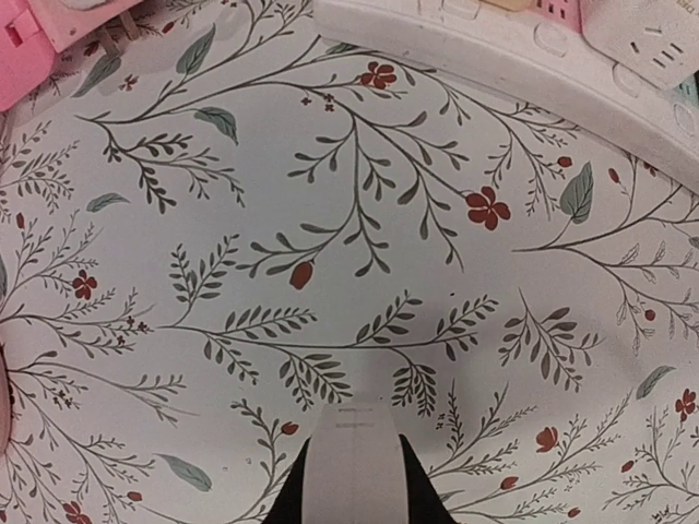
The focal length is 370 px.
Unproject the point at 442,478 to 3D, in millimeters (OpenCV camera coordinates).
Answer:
(38, 90, 132)

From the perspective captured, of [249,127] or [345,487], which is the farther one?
[249,127]

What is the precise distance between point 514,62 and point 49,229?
0.225 metres

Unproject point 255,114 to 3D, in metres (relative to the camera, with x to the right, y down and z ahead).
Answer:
(-0.041, -0.063, 0.149)

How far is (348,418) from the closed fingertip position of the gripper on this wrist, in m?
0.022

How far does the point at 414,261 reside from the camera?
0.468 ft

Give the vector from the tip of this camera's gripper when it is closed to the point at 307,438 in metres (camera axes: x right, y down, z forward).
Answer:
(-0.017, 0.012, 0.031)

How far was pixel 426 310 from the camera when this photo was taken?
0.461ft

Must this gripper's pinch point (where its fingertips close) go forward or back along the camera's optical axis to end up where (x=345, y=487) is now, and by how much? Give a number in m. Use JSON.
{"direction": "back", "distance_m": 0.033}

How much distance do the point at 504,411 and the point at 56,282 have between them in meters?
0.209

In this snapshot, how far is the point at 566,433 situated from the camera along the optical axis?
0.134 meters

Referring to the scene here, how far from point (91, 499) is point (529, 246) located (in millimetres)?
238

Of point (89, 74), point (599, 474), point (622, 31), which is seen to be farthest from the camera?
point (89, 74)

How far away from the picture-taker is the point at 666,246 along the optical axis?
14.6 cm

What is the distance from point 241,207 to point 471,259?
0.094 meters

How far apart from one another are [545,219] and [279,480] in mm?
156

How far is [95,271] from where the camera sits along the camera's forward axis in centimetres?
14.0

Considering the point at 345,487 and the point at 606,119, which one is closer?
the point at 345,487

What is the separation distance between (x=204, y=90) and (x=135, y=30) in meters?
0.062

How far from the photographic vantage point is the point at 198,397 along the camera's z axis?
0.441 feet

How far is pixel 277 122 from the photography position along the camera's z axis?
0.149 metres

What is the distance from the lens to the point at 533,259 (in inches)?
5.66

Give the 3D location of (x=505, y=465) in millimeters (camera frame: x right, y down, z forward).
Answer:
(65, 87, 133)

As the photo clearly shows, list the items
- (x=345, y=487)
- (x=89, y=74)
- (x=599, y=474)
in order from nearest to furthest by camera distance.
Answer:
(x=345, y=487) < (x=599, y=474) < (x=89, y=74)

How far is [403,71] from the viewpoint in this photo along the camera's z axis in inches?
6.04

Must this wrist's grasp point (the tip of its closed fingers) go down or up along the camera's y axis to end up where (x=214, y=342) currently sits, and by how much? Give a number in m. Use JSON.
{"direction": "up", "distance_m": 0.021}
